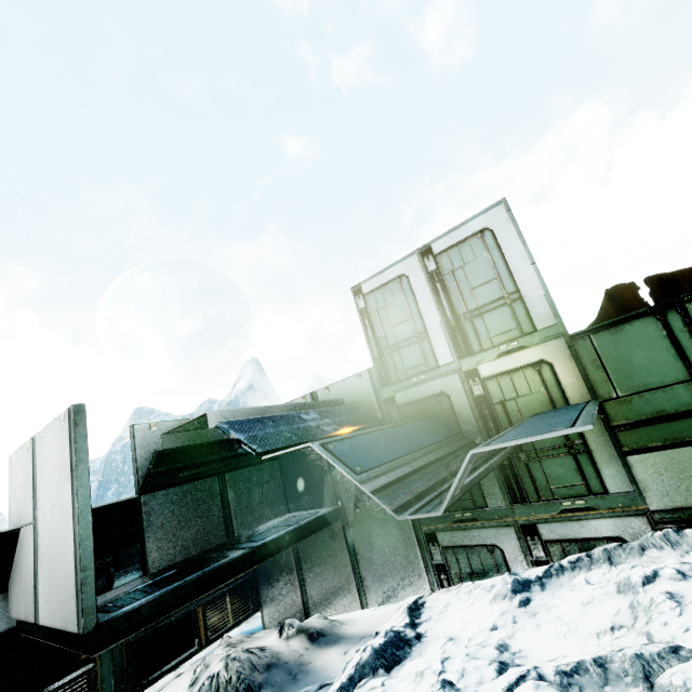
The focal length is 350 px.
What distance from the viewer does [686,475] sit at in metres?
4.50

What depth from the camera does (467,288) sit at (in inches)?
257

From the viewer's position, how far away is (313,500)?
840 centimetres

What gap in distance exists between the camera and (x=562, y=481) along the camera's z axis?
5.43m

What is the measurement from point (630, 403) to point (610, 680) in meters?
3.33

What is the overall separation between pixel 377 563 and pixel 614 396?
5481 millimetres

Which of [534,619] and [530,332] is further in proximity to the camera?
[530,332]

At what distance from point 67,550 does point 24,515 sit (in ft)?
7.14

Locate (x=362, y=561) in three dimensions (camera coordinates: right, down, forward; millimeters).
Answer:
(361, 4649, 7457)

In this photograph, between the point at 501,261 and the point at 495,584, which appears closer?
the point at 495,584

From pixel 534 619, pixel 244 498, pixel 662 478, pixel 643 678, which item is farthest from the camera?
pixel 244 498

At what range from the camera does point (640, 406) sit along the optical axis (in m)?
4.80

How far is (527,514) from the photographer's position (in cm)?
567

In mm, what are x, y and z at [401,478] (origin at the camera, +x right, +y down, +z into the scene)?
(646, 1536, 4012)

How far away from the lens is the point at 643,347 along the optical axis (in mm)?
4824

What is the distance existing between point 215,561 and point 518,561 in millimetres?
5008

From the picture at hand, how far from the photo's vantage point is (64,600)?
436 centimetres

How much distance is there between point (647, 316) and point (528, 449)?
8.54ft

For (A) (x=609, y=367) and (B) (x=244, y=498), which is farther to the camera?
(B) (x=244, y=498)

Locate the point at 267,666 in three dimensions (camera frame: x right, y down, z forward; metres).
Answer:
(-1.25, 5.13, 5.54)

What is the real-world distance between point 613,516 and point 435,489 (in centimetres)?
309

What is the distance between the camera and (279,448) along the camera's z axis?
4.88 meters

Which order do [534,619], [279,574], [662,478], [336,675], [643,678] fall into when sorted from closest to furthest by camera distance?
[643,678]
[534,619]
[662,478]
[336,675]
[279,574]
